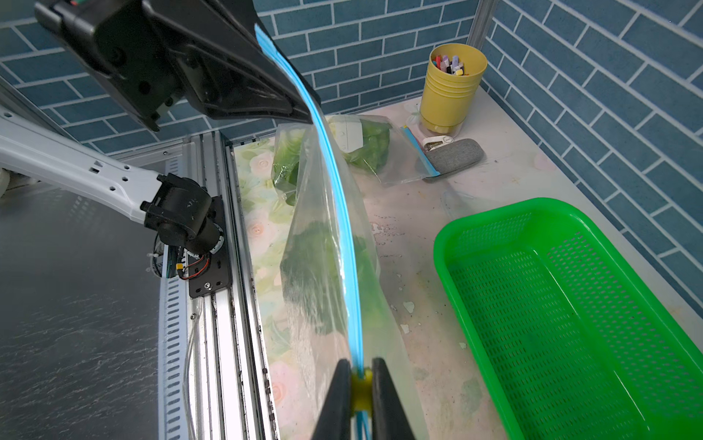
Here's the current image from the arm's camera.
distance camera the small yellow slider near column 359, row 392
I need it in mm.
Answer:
Approximately 83 mm
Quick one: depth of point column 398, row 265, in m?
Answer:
Approximately 0.469 m
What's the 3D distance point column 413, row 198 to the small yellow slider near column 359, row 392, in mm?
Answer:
Approximately 488 mm
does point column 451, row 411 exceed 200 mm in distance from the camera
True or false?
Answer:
True
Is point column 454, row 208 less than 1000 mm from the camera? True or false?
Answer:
True
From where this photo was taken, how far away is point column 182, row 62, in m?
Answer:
Approximately 0.124 m
